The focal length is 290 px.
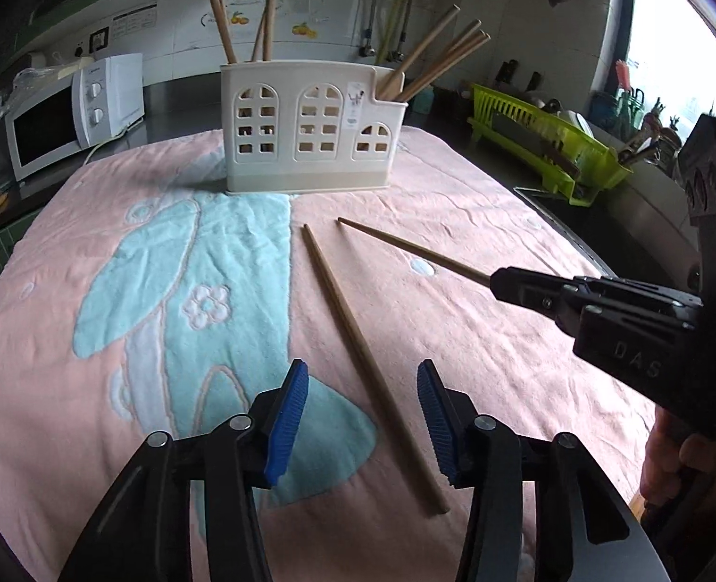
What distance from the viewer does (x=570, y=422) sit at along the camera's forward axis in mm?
150

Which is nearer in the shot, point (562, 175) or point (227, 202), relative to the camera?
point (227, 202)

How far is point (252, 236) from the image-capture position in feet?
0.779

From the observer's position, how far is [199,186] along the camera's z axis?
295 mm

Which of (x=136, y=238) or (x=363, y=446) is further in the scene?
(x=136, y=238)

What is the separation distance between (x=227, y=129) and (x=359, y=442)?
28.7 centimetres

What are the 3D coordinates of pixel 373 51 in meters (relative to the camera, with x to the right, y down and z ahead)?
(0.056, -0.929, 0.844)

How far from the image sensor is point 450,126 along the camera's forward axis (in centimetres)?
84.3

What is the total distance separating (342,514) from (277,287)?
0.152 meters

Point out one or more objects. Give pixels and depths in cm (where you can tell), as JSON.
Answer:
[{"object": "lime green dish rack", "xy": [549, 139], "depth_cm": 50.9}, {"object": "loose wooden chopstick", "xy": [356, 342], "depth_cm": 18.0}, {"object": "white microwave", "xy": [73, 115]}, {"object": "pink towel", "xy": [478, 347], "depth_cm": 19.0}, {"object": "cream plastic utensil holder", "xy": [309, 130], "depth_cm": 25.5}]

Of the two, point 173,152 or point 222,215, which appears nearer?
point 222,215

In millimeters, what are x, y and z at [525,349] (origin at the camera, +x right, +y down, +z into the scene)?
(128, 44, 194)

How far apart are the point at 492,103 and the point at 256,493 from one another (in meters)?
0.916

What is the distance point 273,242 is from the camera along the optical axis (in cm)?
23.8

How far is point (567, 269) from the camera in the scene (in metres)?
0.285

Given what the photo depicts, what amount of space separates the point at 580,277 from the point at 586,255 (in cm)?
34.3

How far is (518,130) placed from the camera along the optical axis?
0.572 metres

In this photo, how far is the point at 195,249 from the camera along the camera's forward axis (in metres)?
0.217
